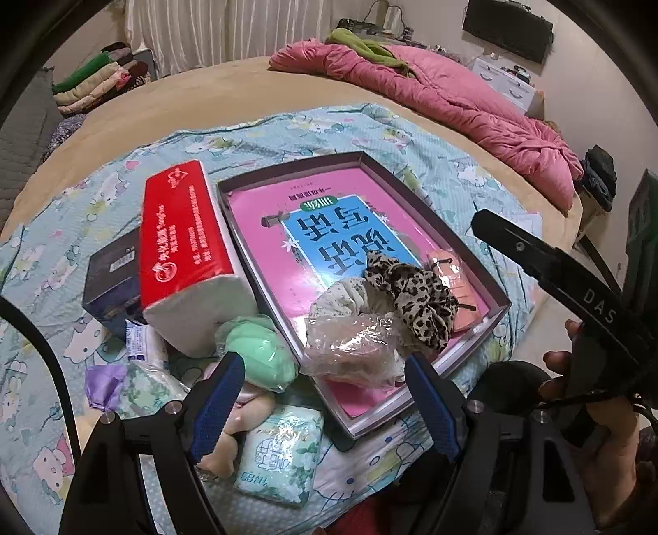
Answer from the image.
The real-world distance between the pink quilt seen at <452, 107> and the dark box seen at <111, 284> is approximately 0.847 metres.
From where the picture was taken, the dark box seen at <111, 284> is about 0.158 metres away.
When the white floral scrunchie seen at <339, 298> and the point at <476, 106> are compared by camera distance, the farther is the point at <476, 106>.
Measured from the camera, the wrapped green ball seen at <259, 354> is 0.153 metres away.
The photo places the tissue packet seen at <284, 453> at a depth of 0.142 metres.
In this photo, of the shallow dark-rimmed box seen at <362, 155> and the red tissue pack seen at <181, 247>, the more distant one is the shallow dark-rimmed box.
From where the picture was taken, the point at <298, 206> is about 0.299 metres away.
